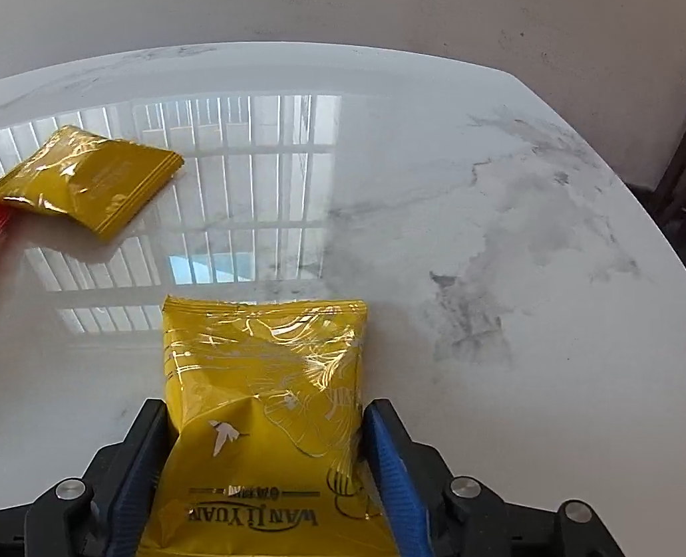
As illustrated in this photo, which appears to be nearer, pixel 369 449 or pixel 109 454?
pixel 109 454

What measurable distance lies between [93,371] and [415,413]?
0.113 metres

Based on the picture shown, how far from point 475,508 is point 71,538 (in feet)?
0.251

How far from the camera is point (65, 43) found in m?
0.735

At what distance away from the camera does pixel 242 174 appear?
211 millimetres

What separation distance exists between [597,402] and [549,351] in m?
0.032

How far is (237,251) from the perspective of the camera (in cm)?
17.0

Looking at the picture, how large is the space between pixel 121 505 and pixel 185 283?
0.105m

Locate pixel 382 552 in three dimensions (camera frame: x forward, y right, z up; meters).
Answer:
(0.085, 0.013, -0.067)

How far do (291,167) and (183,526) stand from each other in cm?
18.6

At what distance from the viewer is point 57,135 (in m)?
0.193

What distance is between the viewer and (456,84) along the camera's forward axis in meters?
0.365

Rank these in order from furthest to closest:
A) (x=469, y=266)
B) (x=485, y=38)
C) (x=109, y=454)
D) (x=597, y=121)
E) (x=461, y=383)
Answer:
1. (x=597, y=121)
2. (x=485, y=38)
3. (x=469, y=266)
4. (x=461, y=383)
5. (x=109, y=454)

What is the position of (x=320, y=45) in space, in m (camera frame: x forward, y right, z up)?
(0.402, -0.014, 0.258)

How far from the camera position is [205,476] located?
0.282ft

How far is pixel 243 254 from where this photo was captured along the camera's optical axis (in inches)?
6.67

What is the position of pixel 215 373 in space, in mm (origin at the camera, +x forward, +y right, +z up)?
(107, -35, -26)

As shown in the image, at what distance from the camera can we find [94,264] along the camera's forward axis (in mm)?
154

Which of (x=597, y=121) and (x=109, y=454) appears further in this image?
(x=597, y=121)

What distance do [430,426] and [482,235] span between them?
0.361 feet

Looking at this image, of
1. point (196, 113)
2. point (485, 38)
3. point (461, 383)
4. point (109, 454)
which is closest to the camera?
point (109, 454)

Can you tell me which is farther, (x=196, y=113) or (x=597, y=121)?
(x=597, y=121)

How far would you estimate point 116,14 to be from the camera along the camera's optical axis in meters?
0.733
